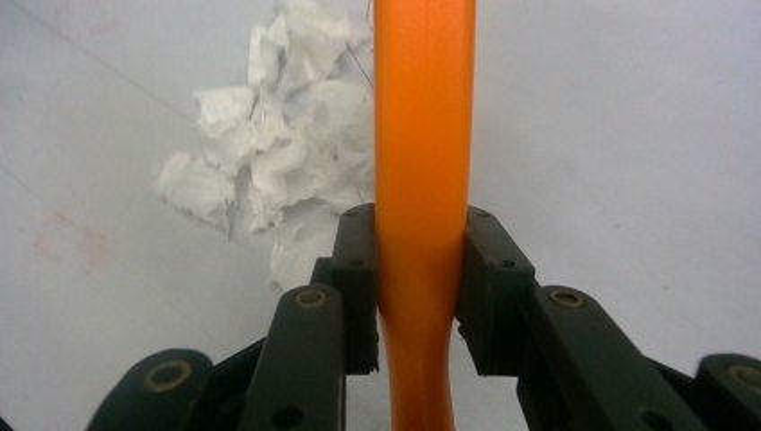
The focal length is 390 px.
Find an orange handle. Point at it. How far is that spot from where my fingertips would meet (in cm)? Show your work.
Where the fingertips would meet: at (410, 237), depth ≈ 11.2 cm
Orange handle: at (424, 27), depth ≈ 7.9 cm
Ahead = object depth - fingertip depth = 7.9 - 11.2 = -3.3 cm
Right of the fingertips ≈ 0.0 cm
Down from the fingertips ≈ -4.4 cm
Straight-line distance = √(ahead² + right² + down²) = √((-3.3)² + 0.0² + (-4.4)²) = 5.5 cm
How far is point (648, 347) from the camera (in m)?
0.179
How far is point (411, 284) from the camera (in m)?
0.091
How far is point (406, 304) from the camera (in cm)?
9.2
